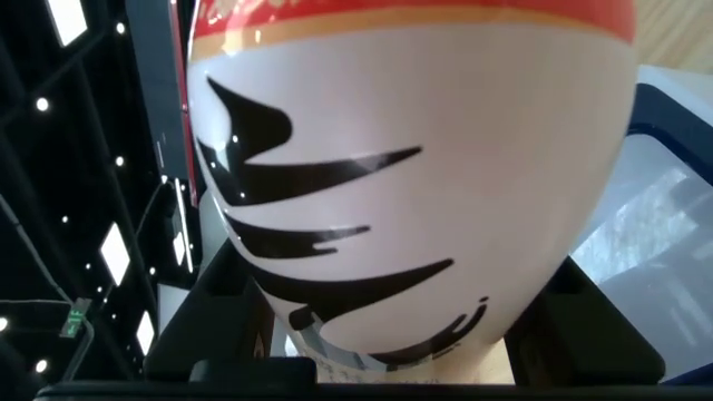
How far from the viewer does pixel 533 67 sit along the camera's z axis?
0.163ft

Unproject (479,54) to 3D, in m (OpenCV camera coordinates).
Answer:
(0.017, -0.020, 0.048)

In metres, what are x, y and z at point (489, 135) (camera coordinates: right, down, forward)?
(0.019, -0.010, 0.052)

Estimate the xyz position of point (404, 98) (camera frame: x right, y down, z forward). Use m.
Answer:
(0.007, -0.014, 0.050)

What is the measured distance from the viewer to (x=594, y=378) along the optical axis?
0.064m

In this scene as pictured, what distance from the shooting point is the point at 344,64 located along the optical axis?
1.92 inches

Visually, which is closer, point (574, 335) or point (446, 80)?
point (446, 80)

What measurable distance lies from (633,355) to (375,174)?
5.9 cm

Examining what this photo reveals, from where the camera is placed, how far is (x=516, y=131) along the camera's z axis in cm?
5.3

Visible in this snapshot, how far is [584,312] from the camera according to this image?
0.245ft

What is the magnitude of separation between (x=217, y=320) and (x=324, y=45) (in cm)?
5.7

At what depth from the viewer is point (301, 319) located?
74 mm

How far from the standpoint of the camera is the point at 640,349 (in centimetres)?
6.8

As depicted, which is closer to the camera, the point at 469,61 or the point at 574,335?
the point at 469,61

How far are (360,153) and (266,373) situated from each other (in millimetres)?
40

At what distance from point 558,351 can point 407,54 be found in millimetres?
62

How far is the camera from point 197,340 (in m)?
0.069

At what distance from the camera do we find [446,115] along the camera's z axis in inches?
1.99

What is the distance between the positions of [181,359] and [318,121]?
0.050 metres

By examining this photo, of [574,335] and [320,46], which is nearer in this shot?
[320,46]
